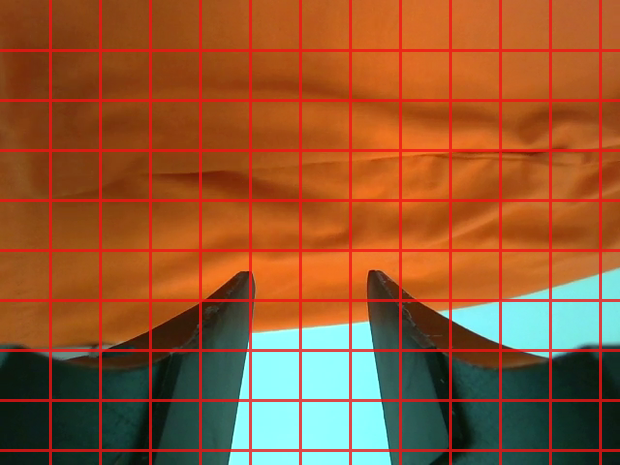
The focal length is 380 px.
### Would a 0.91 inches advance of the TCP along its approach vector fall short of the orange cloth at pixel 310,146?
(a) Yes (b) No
a

